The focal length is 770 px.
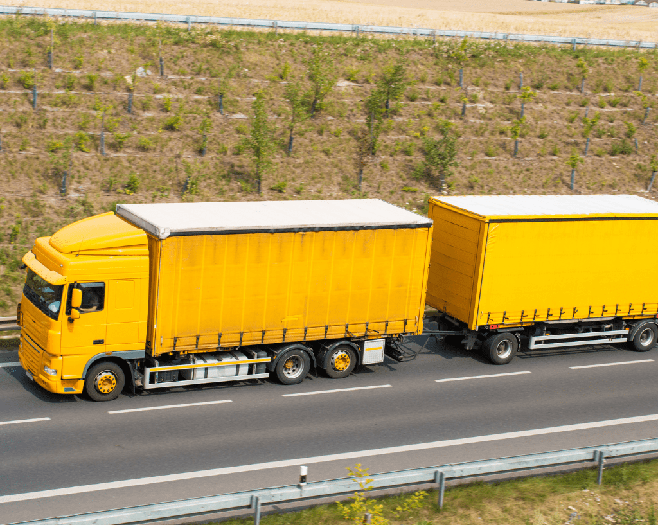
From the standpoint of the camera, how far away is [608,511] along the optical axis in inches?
449

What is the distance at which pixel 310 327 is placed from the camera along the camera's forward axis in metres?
15.9

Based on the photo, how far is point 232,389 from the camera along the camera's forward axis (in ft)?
52.4

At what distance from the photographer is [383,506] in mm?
10750

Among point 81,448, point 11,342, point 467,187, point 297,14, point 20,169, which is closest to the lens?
point 81,448

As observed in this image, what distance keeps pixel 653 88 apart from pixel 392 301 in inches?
1183

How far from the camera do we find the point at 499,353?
18562 mm

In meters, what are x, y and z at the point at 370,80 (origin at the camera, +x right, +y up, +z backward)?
(1.92, 8.45, -35.56)

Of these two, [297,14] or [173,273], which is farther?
[297,14]

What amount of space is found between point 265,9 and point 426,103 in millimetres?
15801

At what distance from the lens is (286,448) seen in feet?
43.9

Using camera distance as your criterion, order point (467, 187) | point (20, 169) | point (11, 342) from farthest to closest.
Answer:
point (467, 187) → point (20, 169) → point (11, 342)

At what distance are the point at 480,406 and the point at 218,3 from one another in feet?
127

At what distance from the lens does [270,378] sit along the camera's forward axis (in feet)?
54.7

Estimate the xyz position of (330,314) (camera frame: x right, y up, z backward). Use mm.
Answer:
(34, -1088, -16062)

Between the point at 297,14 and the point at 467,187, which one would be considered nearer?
the point at 467,187

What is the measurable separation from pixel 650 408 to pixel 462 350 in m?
4.71

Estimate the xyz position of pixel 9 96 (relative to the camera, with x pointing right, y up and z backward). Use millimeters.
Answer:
(-12044, 6246, -28938)

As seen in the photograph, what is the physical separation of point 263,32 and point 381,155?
9716mm

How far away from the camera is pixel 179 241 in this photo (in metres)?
14.2

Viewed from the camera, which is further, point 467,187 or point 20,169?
point 467,187

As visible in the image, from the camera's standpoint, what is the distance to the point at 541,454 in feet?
38.4

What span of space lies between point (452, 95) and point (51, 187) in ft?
63.2
